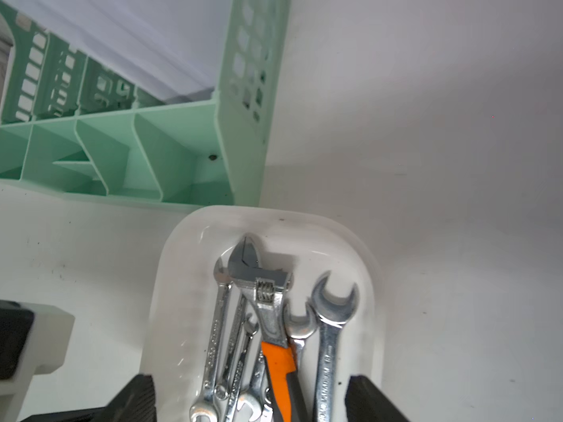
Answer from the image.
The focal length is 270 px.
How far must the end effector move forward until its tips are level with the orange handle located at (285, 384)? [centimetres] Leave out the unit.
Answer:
7.8
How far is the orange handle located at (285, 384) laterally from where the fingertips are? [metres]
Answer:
right 0.033
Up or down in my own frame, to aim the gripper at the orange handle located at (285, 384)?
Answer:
down
